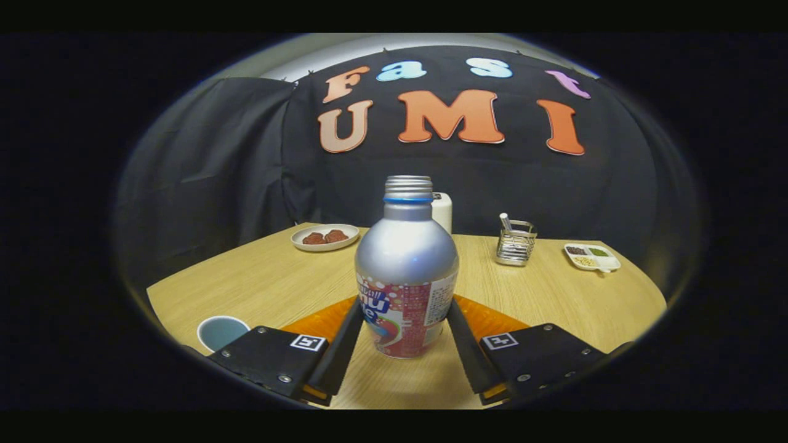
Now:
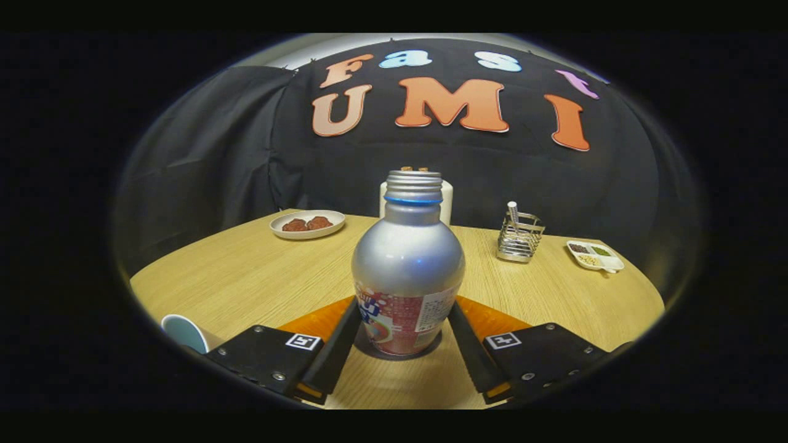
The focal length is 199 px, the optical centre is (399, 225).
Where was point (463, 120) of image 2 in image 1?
[461, 134]
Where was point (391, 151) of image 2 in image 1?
[397, 166]
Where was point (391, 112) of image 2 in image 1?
[394, 128]
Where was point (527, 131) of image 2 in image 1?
[522, 140]
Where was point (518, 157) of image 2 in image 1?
[515, 166]
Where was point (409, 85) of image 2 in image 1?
[407, 100]
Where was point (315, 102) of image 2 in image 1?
[320, 118]
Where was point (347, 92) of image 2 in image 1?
[350, 108]
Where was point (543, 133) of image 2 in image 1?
[537, 140]
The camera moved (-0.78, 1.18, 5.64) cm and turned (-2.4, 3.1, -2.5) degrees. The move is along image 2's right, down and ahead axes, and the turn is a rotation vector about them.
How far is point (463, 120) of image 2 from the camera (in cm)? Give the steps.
Same point in image 1: (461, 134)
Lens distortion: too large to triangulate
Estimated depth ≈ 55.0 cm
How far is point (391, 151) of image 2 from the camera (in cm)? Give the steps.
Same point in image 1: (397, 166)
Lens distortion: too large to triangulate
Estimated depth ≈ 67.2 cm
